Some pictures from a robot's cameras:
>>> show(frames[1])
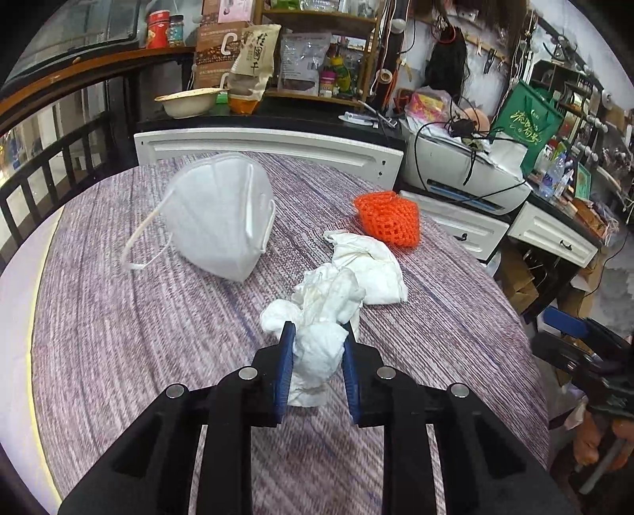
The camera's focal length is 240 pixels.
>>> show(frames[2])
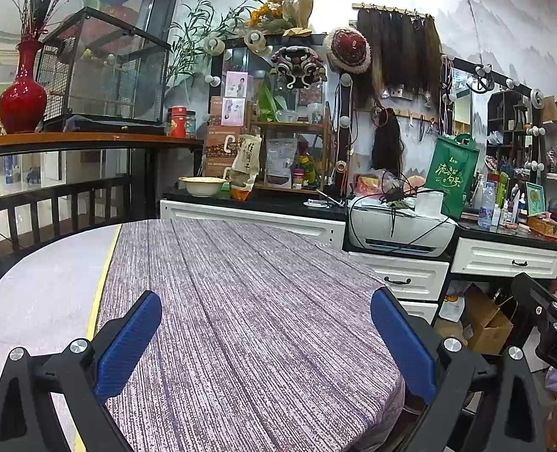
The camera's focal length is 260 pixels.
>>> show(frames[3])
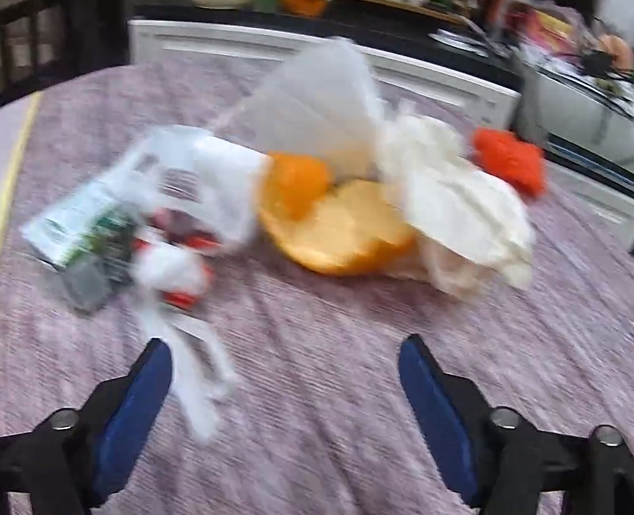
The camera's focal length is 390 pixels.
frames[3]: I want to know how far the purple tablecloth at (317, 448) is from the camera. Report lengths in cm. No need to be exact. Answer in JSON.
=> {"value_cm": 16}
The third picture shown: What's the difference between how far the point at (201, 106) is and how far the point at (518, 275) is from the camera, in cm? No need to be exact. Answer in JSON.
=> {"value_cm": 18}
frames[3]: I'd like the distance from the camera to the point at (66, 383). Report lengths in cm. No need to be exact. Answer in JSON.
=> {"value_cm": 15}
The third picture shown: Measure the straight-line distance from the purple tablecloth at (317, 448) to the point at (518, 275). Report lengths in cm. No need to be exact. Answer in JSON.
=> {"value_cm": 13}
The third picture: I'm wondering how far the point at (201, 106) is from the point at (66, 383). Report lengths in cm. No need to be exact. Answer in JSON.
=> {"value_cm": 31}
